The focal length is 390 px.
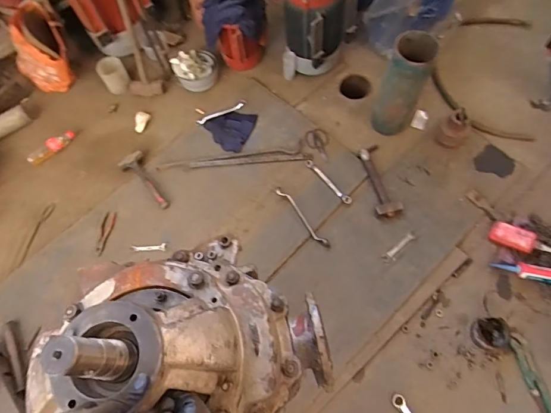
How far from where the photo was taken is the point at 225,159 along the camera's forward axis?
1670 millimetres

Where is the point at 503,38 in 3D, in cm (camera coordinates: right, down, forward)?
(102.8, -75.9, 177.7)

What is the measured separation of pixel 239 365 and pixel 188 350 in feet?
0.366

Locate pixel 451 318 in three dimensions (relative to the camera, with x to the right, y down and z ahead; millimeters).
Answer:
(605, 384, 1355)

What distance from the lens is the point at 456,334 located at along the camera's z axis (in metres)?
1.334

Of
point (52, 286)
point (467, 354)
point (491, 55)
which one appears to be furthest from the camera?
point (491, 55)

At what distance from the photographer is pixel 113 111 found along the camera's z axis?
1.811 m

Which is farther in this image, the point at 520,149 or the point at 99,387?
the point at 520,149

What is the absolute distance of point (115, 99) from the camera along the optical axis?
6.756 feet

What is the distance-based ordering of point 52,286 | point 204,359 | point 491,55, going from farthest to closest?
point 491,55, point 52,286, point 204,359

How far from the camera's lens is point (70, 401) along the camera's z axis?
0.526 meters

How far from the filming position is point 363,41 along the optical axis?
72.56 inches

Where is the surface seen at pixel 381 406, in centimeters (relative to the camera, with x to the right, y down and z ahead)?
(34.6, 65.0, 128.2)

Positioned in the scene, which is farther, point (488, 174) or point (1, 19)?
point (1, 19)

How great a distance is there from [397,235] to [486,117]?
83.8cm

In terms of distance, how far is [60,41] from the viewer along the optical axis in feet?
5.855

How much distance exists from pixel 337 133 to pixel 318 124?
9.3cm

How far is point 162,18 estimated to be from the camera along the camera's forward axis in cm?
193.6

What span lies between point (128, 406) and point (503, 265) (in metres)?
1.298

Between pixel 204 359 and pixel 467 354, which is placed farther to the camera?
pixel 467 354

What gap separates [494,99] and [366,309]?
1189 millimetres

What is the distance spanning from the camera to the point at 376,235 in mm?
1482

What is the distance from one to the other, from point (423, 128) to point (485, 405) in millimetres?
1048
